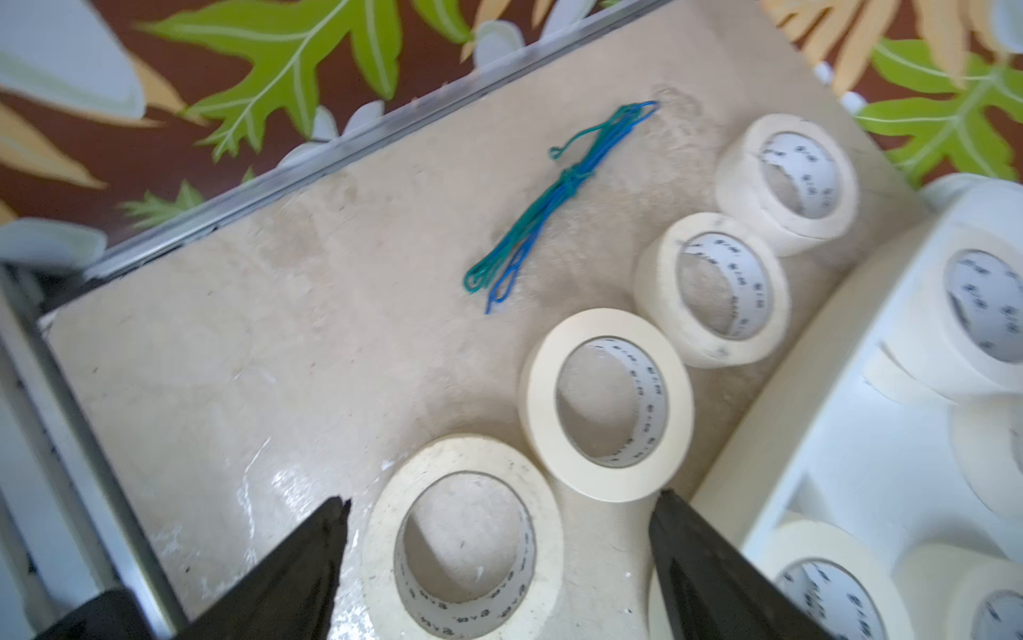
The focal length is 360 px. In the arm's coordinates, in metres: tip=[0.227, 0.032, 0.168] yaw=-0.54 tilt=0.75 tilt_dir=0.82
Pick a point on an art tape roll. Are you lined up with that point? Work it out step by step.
Art tape roll: pixel (509, 612)
Spot straight below the gripper: (468, 461)
Gap right in the image ≈ 0.026 m
Gap up in the image ≈ -0.076 m
Image right, in the arm's axes = (cos(yaw), sin(yaw)) = (cos(-0.54), sin(-0.54)) = (0.858, -0.514)
Image up, in the arm's axes = (-sin(yaw), cos(yaw)) = (0.514, 0.858)
Move = gap right × image right + gap up × image up = 0.026 × (0.858, -0.514) + (-0.076) × (0.514, 0.858) = (-0.017, -0.079) m
New position = tip + move = (0.227, 0.032) + (-0.017, -0.079) = (0.210, -0.047) m
Length of the move = √((-0.017)² + (-0.079)²) = 0.081 m
Lined up (within 0.02 m)? 0.081 ≥ 0.02, so no
